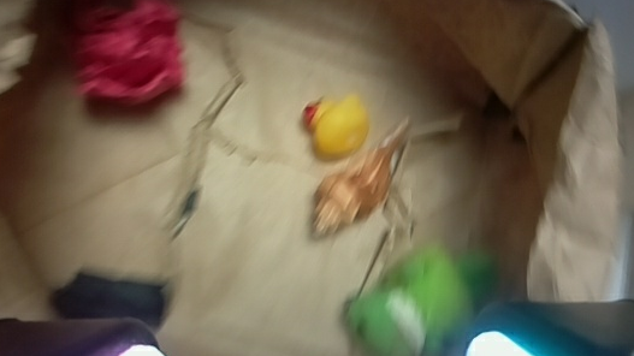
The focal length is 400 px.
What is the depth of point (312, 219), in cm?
21.9
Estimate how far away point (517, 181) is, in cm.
21.5
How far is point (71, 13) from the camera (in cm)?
16.7
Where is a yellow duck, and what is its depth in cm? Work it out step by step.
Pixel: (338, 124)
Edges: (328, 100), (349, 154)
Size in pixels = √((349 − 328)² + (154 − 100)²) = 58 px
True size ≈ 3.2 cm
Distance from the camera = focal length × true size / size in pixels = 400 × 3.2 / 58 = 22.1 cm
